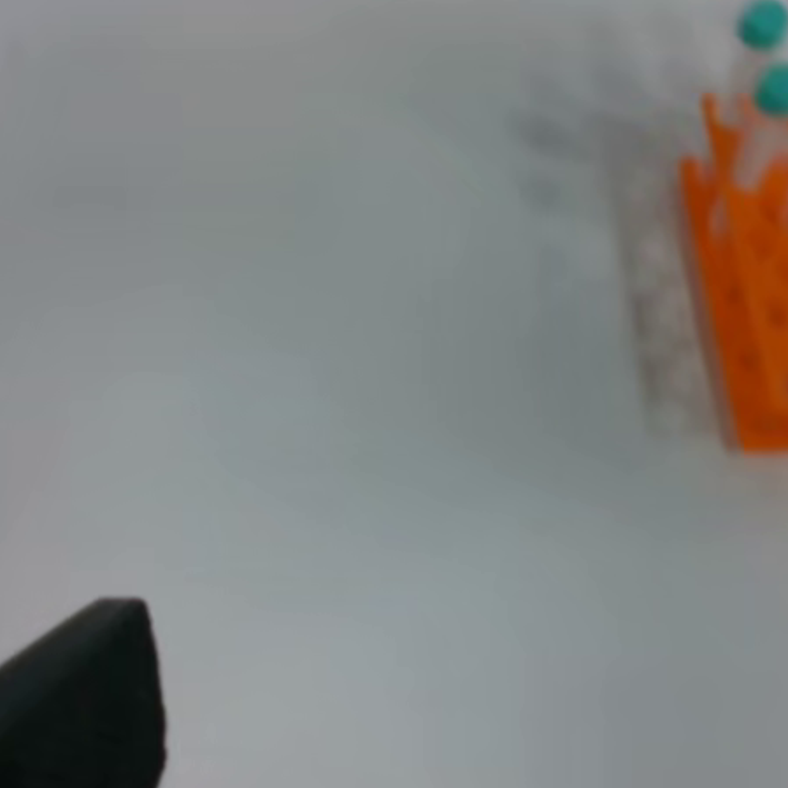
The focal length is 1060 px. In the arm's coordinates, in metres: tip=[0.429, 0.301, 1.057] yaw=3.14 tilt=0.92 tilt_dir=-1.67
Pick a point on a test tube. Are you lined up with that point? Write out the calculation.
Test tube: at (762, 25)
Going straight down, the gripper lands: below the image
Error right in the image ≈ 0.106 m
Error up in the image ≈ 0.286 m
Image right, in the arm's axes = (cos(yaw), sin(yaw)) = (cos(3.14), sin(3.14)) = (-1.000, 0.002)
Image up, in the arm's axes = (-sin(yaw), cos(yaw)) = (-0.002, -1.000)
Move = error right × image right + error up × image up = 0.106 × (-1.000, 0.002) + 0.286 × (-0.002, -1.000) = (-0.107, -0.286) m
Goal = tip + move = (0.429, 0.301) + (-0.107, -0.286) = (0.322, 0.015) m
Length of the move = √((-0.107)² + (-0.286)²) = 0.305 m
Lined up (within 0.02 m)? 0.305 ≥ 0.02, so no
